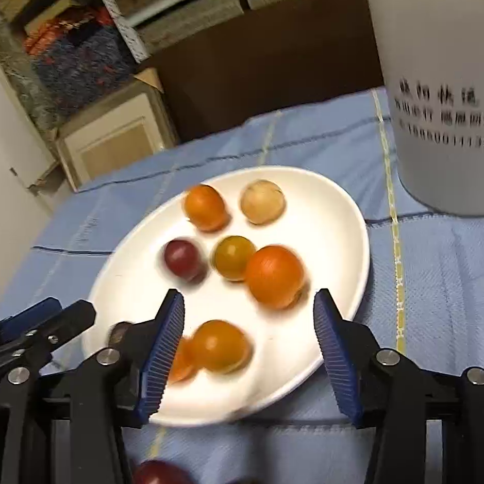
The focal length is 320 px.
closer one (the blurred orange, the plum):
The blurred orange
estimated width of the plum:
1.2 in
the jug depth (from camera):
6.2 in
